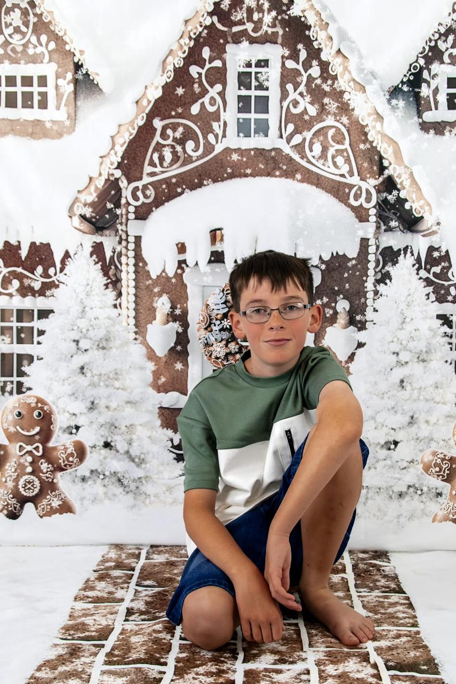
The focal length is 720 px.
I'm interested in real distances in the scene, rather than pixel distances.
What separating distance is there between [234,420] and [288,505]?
14.0 inches

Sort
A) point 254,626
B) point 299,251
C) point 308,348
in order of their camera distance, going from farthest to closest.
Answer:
point 299,251 → point 308,348 → point 254,626

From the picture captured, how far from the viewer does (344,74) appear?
2.38m

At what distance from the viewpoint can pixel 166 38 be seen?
7.85ft

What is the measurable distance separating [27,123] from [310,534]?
1649 mm

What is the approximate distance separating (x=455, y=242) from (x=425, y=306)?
0.24 metres

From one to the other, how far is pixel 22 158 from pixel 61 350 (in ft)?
2.18

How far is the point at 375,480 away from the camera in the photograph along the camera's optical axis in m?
2.48

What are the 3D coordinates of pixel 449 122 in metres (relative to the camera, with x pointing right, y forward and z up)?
(0.73, 2.39, 0.73)

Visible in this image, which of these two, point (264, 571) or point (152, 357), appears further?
point (152, 357)

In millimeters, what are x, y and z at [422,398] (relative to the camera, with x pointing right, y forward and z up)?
(667, 2463, -194)

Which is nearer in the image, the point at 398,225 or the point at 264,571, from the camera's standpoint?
the point at 264,571

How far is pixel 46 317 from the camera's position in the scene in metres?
2.50

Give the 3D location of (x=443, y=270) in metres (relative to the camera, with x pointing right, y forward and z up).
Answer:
(0.73, 2.45, 0.24)

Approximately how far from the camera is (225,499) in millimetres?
1923

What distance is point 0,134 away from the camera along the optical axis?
2458 mm

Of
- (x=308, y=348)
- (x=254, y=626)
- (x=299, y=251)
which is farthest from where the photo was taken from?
(x=299, y=251)

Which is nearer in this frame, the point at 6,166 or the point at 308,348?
the point at 308,348

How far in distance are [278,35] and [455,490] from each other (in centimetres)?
165

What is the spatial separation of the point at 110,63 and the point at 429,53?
106 cm

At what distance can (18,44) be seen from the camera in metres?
2.45

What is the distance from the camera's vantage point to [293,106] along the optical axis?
242 centimetres

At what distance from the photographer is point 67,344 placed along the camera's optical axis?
8.19ft
